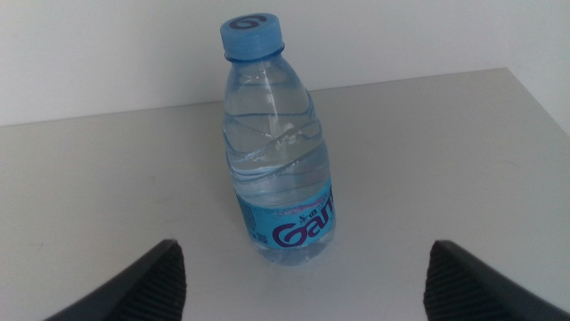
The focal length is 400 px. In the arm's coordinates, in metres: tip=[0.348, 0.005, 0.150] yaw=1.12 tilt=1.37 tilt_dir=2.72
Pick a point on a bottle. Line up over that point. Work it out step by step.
Bottle: at (278, 152)
Going straight down, the gripper lands: below the image
Gap right in the image: about -0.015 m
Gap up in the image: about 0.124 m
Image right, in the arm's axes = (cos(yaw), sin(yaw)) = (cos(1.12), sin(1.12)) = (0.436, 0.900)
Image up, in the arm's axes = (-sin(yaw), cos(yaw)) = (-0.900, 0.436)
Move = gap right * image right + gap up * image up = -0.015 * (0.436, 0.900) + 0.124 * (-0.900, 0.436) = (-0.118, 0.041) m
New position = tip + move = (0.348, 0.005) + (-0.118, 0.041) = (0.230, 0.046) m
Length of the move = sqrt((-0.118)^2 + 0.041^2) = 0.125 m
Lined up to begin with (within 0.02 m)? 0.125 >= 0.02, so no
